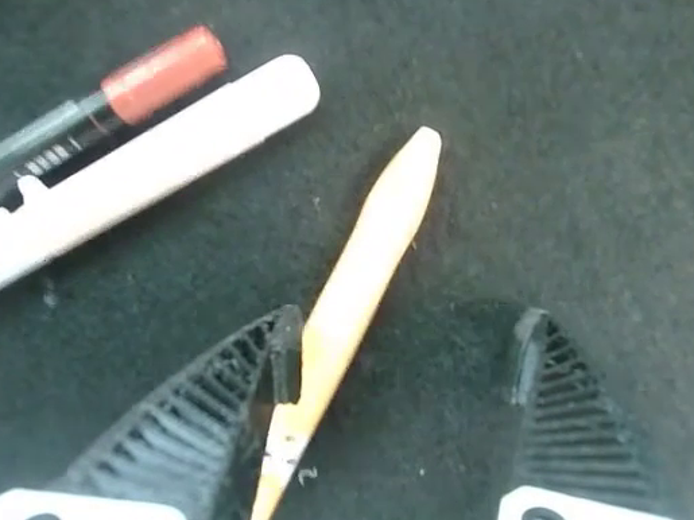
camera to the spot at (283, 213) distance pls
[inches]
5.5

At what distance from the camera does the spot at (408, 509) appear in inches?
5.6

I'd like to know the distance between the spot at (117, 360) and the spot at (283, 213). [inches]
2.2

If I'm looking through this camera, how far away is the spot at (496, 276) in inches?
5.3

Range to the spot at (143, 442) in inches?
3.7

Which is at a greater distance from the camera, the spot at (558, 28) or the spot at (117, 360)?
spot at (117, 360)

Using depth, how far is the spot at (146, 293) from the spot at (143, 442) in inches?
2.3

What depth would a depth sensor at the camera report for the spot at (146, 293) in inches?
5.8

